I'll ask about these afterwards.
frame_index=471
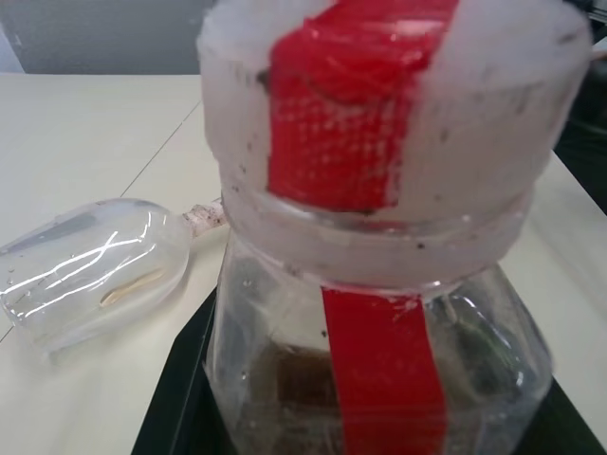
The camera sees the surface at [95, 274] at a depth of 21 cm.
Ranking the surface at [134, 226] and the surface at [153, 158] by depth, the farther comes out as the surface at [153, 158].
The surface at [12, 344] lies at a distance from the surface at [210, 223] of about 13 cm.
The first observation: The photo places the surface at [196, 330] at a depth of 7 cm.
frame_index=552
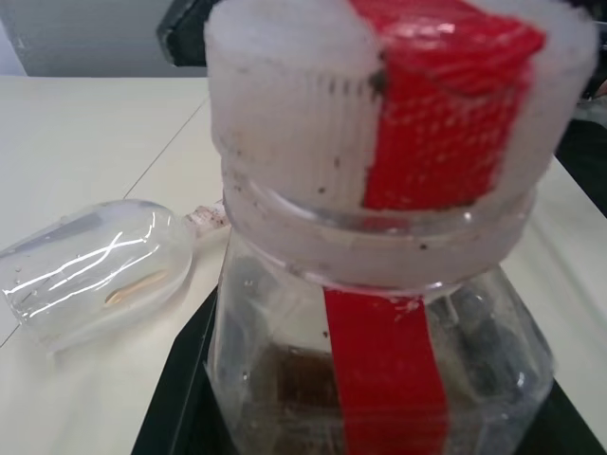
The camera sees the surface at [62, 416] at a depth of 18 cm.
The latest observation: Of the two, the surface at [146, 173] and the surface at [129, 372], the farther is the surface at [146, 173].
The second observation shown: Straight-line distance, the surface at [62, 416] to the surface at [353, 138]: 19 cm.
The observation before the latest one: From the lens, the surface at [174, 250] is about 23 cm away.
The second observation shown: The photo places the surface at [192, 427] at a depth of 5 cm.
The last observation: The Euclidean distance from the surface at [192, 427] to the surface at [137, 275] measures 19 cm.
